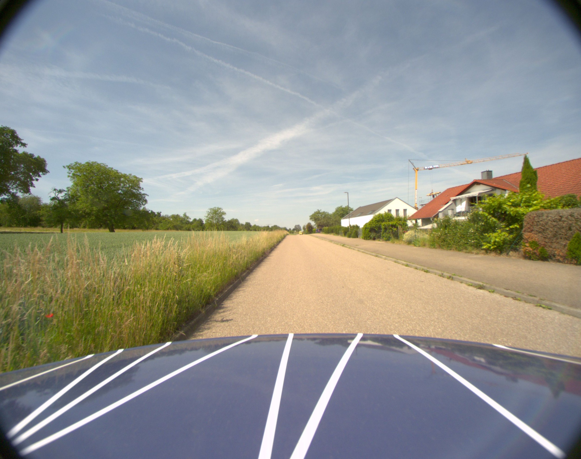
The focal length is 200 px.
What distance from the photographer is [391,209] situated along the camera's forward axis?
3613 cm

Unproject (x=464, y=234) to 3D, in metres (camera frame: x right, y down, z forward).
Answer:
(7.97, 0.11, 9.41)

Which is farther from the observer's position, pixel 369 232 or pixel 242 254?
pixel 369 232

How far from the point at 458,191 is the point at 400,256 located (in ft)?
67.9

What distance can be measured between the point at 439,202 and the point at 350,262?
21.2m

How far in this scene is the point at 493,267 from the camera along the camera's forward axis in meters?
6.74

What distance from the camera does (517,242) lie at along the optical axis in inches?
297

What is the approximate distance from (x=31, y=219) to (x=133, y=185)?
202 ft

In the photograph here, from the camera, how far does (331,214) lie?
70303 mm

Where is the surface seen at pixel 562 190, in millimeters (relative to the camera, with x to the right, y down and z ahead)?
(18653, -2827, 14025)

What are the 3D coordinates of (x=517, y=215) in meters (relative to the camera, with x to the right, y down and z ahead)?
(8.24, -0.58, 7.47)

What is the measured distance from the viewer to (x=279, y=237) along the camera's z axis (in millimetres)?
25218

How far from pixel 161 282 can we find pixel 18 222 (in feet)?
372

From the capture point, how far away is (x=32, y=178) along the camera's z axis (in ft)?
119

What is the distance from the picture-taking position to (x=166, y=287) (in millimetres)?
3043

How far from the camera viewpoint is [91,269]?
4.72 metres

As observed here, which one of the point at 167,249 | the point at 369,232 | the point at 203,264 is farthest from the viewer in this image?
the point at 369,232

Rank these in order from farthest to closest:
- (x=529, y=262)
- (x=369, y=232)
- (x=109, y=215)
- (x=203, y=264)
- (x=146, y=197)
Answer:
(x=146, y=197) → (x=109, y=215) → (x=369, y=232) → (x=529, y=262) → (x=203, y=264)

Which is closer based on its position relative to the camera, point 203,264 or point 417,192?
point 203,264

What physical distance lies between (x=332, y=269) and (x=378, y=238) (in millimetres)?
13163

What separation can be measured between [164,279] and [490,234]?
11.5m

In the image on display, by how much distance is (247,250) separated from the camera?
9.04 metres

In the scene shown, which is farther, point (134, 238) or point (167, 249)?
point (134, 238)
